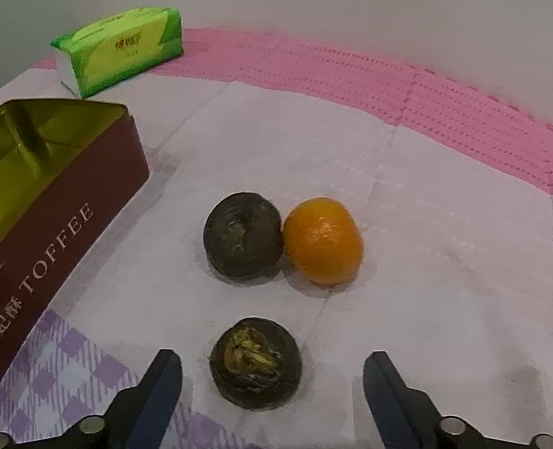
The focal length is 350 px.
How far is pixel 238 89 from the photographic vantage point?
11.77 inches

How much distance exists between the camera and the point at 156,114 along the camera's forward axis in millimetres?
277

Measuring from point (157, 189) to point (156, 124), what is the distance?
8.2 centimetres

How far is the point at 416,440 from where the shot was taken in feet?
0.21

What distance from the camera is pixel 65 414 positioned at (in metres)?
0.12

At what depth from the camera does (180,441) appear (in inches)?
4.57

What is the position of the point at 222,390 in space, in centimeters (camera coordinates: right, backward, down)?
(-2.1, -12.5, 6.5)

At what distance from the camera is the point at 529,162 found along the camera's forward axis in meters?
0.24

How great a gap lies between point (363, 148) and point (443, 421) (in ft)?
0.67

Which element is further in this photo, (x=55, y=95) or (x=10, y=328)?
(x=55, y=95)

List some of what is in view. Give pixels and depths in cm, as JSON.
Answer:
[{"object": "orange", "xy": [322, 241], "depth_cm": 14.5}, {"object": "dark fruit", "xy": [256, 370], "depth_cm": 11.9}, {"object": "green tissue pack", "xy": [121, 47], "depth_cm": 30.8}, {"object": "gold-lined toffee tin", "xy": [44, 233], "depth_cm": 14.7}]

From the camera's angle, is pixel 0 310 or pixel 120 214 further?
pixel 120 214

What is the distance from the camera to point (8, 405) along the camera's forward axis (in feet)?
0.39

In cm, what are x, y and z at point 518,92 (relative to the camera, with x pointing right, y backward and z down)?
(26.8, -29.9, -15.7)

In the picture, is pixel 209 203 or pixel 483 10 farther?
pixel 483 10

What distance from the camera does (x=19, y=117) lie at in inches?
9.51

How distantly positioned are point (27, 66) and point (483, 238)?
1.00m

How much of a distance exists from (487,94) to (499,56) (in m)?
0.05
